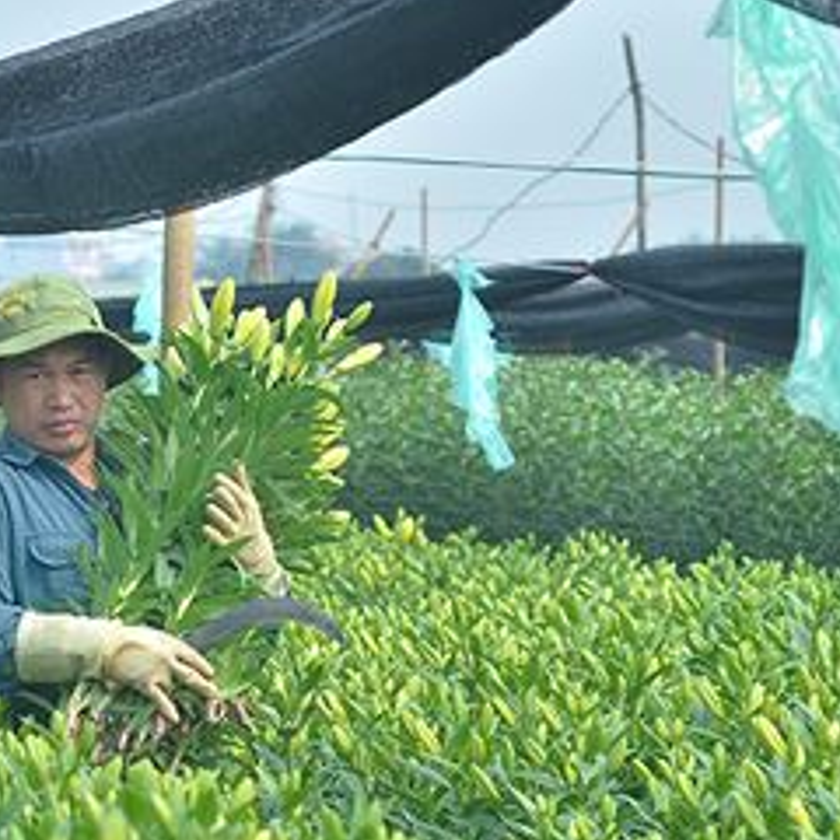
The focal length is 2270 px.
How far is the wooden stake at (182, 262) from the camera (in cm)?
539.3
